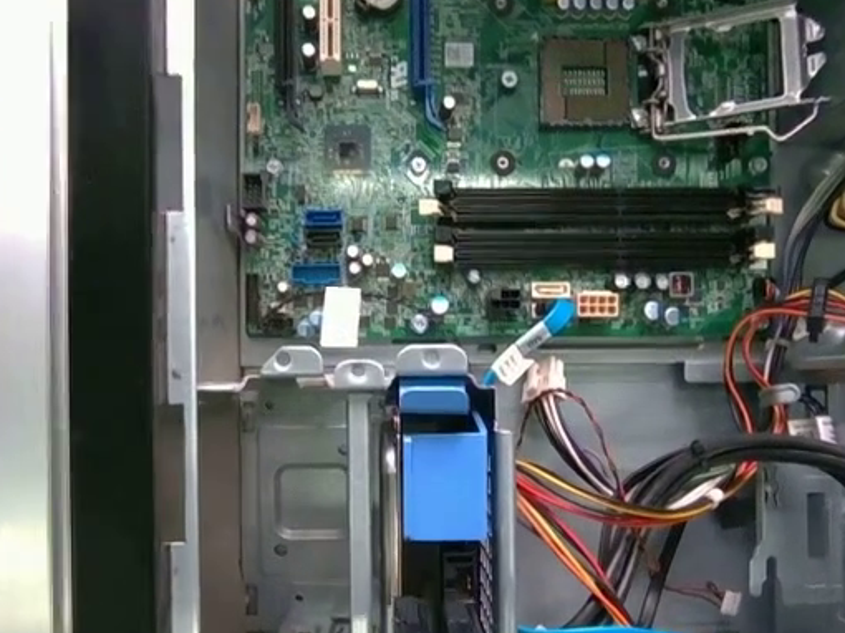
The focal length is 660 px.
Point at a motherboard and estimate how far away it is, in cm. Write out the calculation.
Position in the image: (454, 159)
Edge pixels: (244, 155), (769, 155)
Apparent span = 769 − 244 = 525 px
True span ≈ 24.3 cm
Depth = focal length × true span ÷ apparent span = 660 × 24.3 ÷ 525 = 30.5 cm
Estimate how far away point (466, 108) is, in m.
0.303
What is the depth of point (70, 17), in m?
0.145
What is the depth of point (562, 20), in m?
0.302
